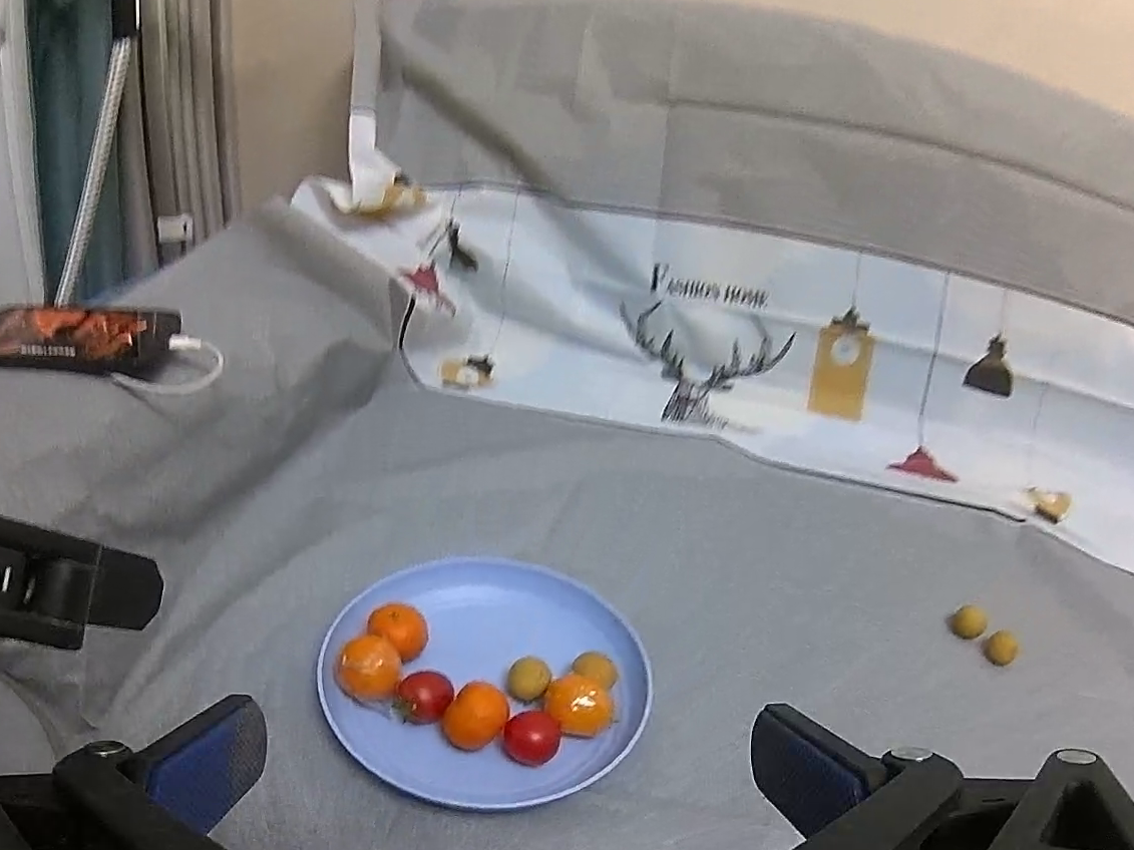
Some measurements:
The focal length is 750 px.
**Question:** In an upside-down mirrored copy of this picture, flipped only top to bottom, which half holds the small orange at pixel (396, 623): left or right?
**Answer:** left

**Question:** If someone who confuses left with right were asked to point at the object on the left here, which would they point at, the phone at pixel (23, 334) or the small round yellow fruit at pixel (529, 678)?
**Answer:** the small round yellow fruit

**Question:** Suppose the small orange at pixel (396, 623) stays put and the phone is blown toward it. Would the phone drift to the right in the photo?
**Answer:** yes

